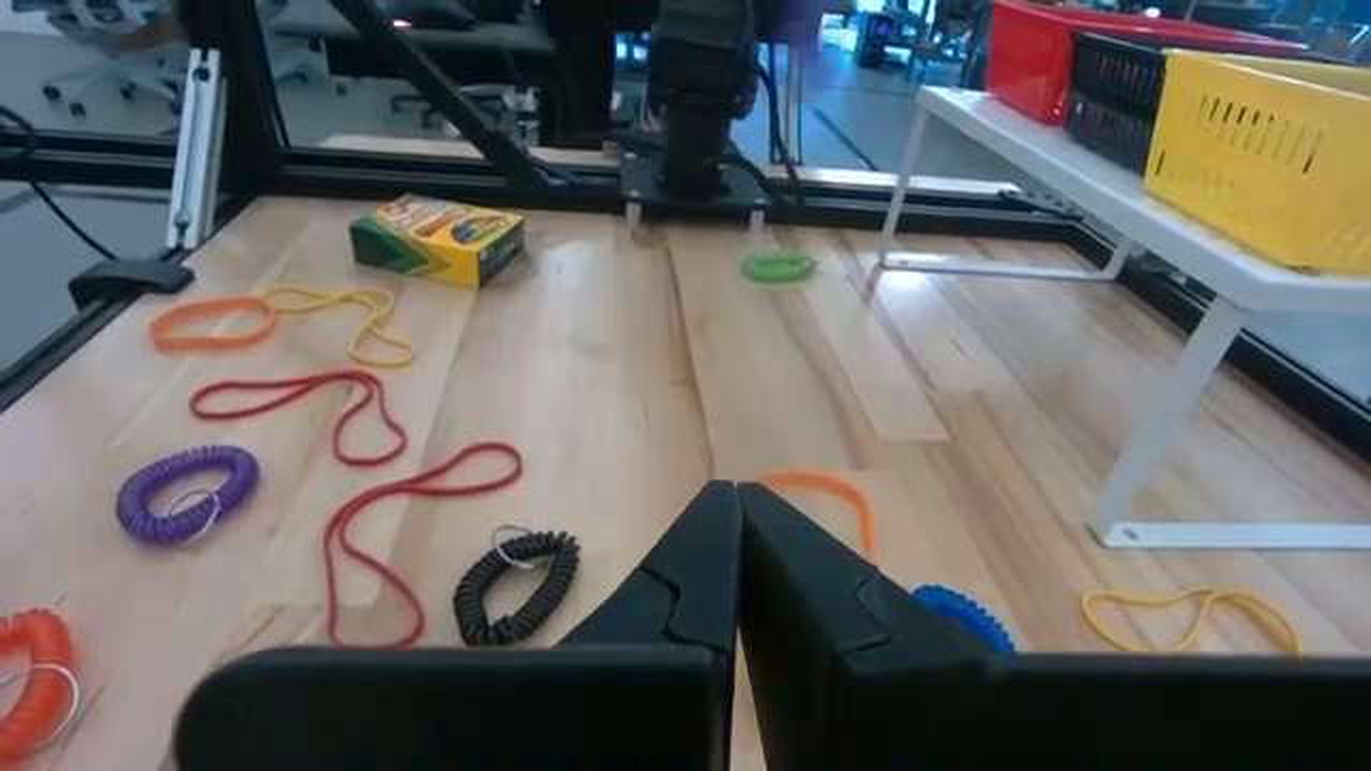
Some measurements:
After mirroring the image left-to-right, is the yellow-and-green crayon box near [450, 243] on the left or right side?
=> Right
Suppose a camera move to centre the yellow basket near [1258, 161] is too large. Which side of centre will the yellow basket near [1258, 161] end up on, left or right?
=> Left
